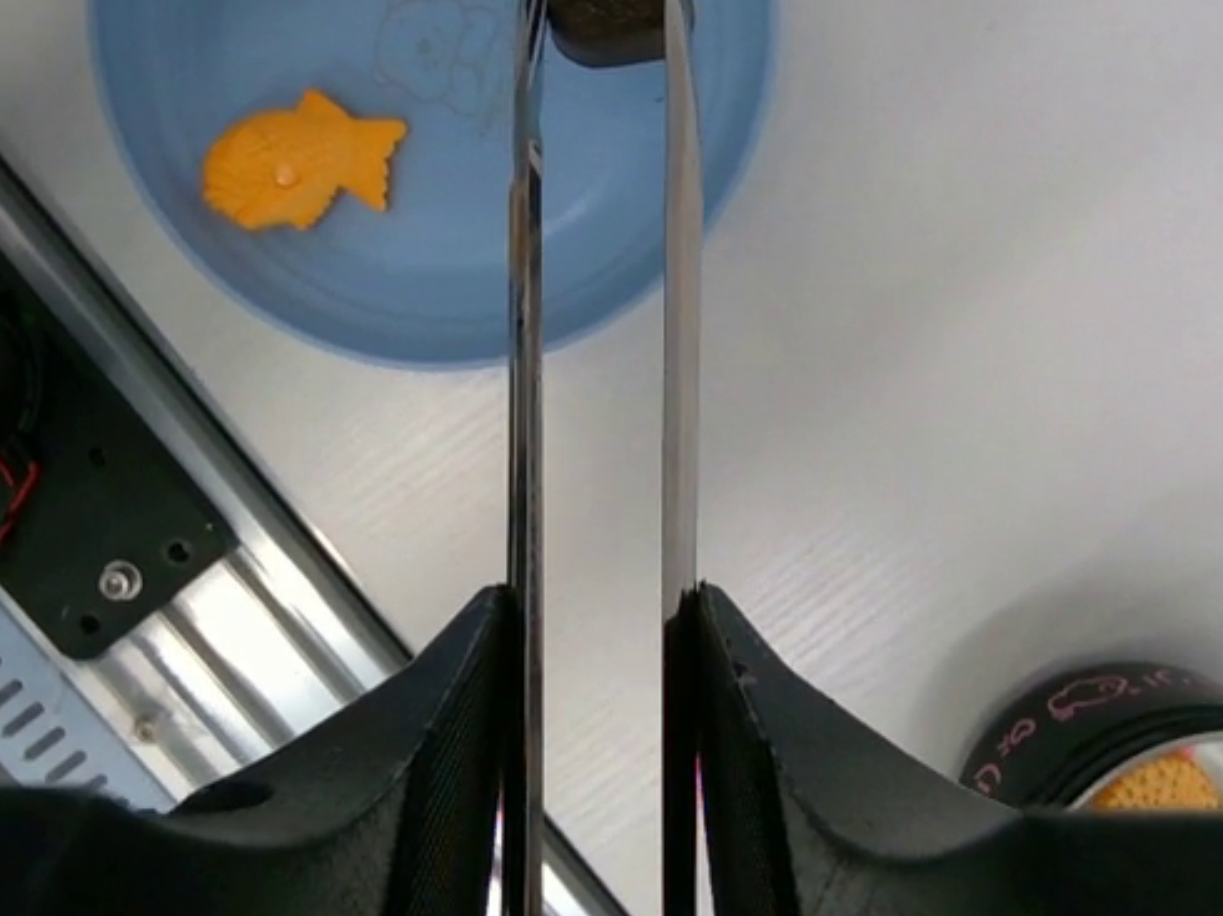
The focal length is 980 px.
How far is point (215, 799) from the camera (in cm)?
7.1
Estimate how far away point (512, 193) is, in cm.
30.1
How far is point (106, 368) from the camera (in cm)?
31.8
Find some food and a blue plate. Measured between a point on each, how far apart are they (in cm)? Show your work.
Food: pixel (278, 170), depth ≈ 29.1 cm
Blue plate: pixel (210, 33), depth ≈ 29.6 cm
Offset in the image plane ≈ 4.9 cm
Depth offset = 29.6 − 29.1 = 0.5 cm
Straight-line distance = √(offset in the image plane² + depth offset²) = √(4.9² + 0.5²) = 4.9 cm
